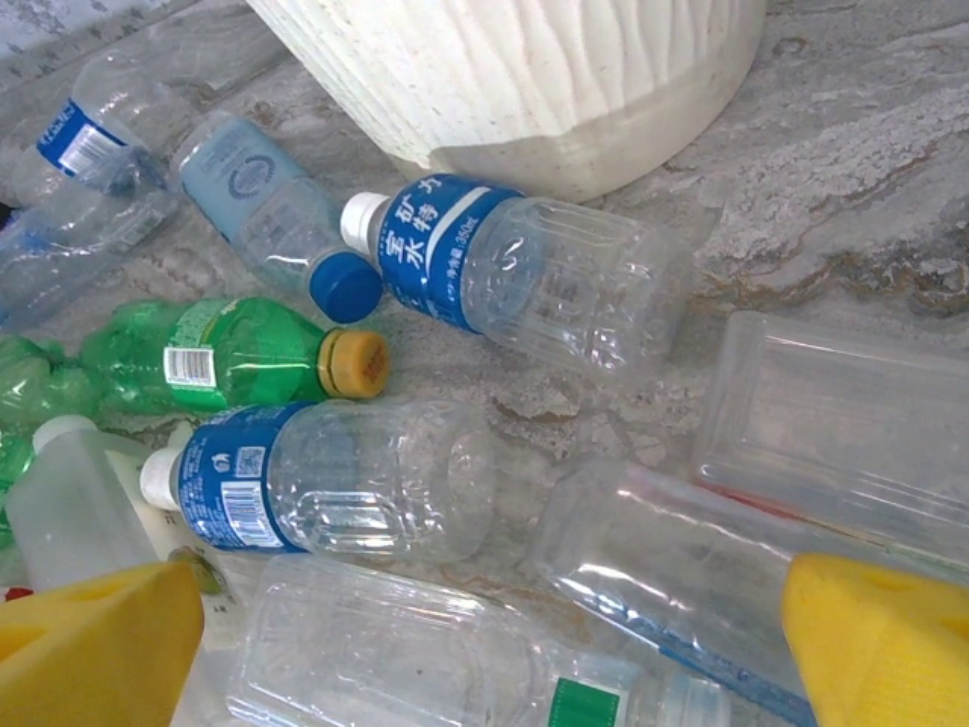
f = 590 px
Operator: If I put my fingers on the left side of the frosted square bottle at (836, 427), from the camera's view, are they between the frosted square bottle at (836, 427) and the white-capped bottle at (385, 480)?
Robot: yes
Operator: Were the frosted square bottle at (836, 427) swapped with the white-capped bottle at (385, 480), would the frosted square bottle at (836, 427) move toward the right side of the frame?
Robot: no
